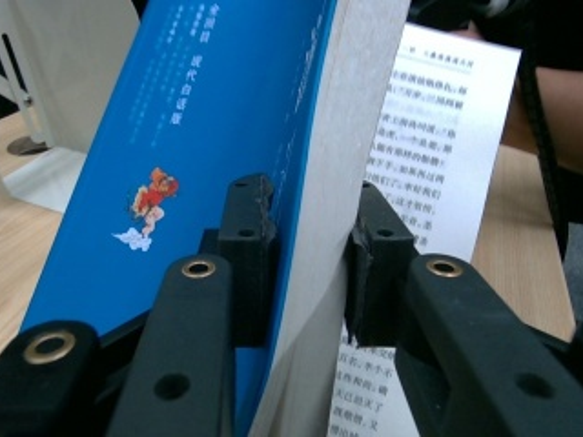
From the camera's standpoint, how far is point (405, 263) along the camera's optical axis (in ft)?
0.274

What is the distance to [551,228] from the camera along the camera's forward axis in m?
0.357

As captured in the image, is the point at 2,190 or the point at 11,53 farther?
the point at 11,53

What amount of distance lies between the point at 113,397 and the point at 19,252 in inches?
11.33

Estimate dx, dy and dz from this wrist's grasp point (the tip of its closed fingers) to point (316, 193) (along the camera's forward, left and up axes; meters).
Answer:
(-0.026, -0.001, 0.007)

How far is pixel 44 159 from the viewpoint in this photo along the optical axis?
0.387 meters

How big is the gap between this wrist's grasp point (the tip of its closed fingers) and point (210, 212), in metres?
0.050

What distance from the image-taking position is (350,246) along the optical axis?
0.293ft

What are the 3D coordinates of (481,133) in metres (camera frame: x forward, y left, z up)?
(0.183, -0.086, 0.038)

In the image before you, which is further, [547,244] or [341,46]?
[547,244]

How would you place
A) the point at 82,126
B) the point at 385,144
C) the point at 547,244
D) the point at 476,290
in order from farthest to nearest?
the point at 82,126 > the point at 547,244 > the point at 385,144 > the point at 476,290

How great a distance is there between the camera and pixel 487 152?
182mm

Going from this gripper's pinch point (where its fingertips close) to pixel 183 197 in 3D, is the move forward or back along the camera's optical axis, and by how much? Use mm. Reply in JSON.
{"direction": "forward", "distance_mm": 38}

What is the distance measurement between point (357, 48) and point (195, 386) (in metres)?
0.074

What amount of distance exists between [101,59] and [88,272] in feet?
0.812

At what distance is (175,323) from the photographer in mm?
60

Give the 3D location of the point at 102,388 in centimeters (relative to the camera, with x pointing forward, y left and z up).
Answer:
(6.0, 3.0, -2.7)

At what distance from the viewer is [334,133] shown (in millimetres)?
86

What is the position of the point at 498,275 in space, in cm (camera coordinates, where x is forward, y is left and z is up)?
(30.5, -15.6, -4.3)

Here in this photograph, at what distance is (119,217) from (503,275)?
0.914 ft

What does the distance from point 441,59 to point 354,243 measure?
0.141 m

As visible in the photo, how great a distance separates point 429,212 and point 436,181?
1.5cm

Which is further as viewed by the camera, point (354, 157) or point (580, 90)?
point (580, 90)

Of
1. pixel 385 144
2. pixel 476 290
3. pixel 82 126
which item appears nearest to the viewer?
pixel 476 290

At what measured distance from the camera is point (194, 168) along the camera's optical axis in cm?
15.4

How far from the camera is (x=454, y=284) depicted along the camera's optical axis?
0.240ft

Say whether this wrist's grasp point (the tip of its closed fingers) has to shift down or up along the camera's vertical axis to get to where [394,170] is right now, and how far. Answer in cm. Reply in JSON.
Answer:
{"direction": "up", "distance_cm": 2.4}
